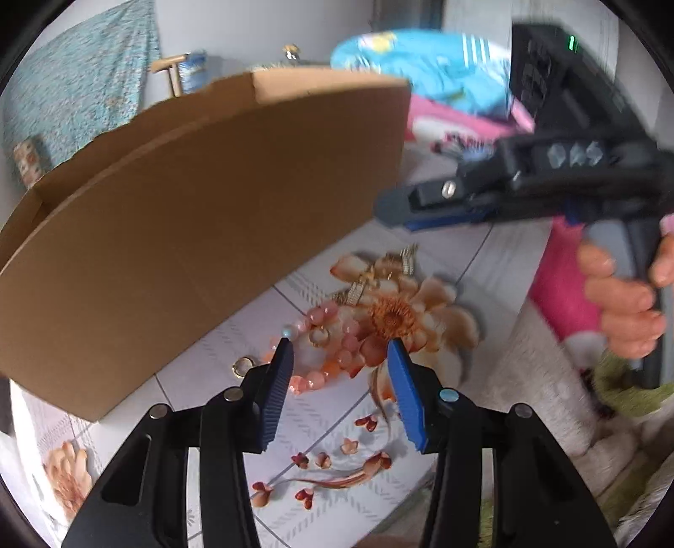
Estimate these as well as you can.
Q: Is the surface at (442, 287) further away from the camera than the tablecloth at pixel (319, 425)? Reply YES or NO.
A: YES
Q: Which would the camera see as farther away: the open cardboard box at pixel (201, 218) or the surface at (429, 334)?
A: The surface at (429, 334)
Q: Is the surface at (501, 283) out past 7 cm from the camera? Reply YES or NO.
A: YES
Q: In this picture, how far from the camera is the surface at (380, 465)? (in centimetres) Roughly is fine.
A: ~10 cm
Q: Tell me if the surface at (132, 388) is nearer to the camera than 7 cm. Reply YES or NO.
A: NO
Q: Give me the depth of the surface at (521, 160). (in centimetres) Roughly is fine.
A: ~8 cm
